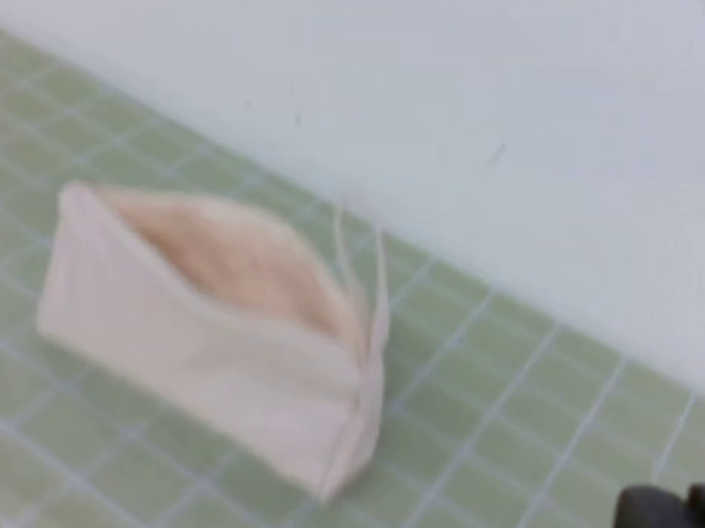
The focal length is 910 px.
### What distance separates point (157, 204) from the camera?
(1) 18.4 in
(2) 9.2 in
1

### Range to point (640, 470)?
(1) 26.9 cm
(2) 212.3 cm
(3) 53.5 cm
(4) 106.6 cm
3

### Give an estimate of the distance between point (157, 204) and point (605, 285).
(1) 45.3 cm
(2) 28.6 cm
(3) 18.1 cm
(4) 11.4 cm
2

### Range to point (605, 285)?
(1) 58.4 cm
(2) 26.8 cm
1

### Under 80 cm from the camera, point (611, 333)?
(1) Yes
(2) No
1

